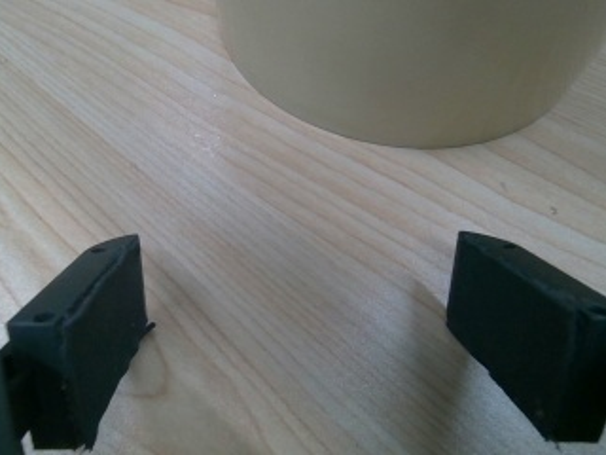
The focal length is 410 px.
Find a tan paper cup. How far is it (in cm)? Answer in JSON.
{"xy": [409, 72], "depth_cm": 10.7}
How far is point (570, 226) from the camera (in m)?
0.116
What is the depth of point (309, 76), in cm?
12.0
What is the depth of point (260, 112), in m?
0.138
